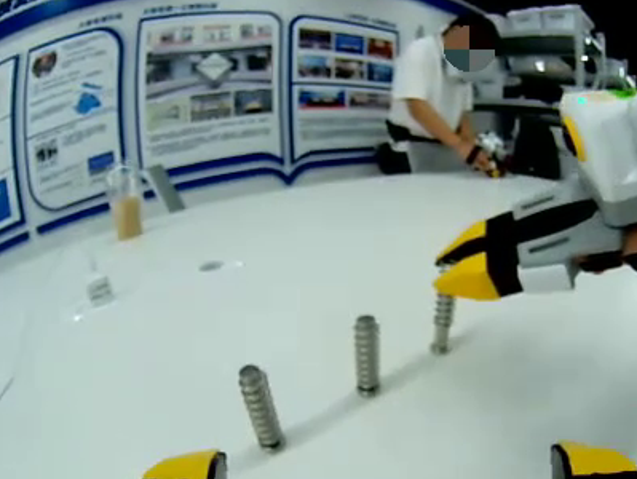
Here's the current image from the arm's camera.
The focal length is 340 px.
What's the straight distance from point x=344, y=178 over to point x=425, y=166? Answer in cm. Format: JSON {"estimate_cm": 119.5}
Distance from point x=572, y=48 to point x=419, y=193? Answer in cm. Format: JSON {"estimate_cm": 210.2}
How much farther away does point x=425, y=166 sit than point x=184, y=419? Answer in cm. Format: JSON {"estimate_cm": 127.0}
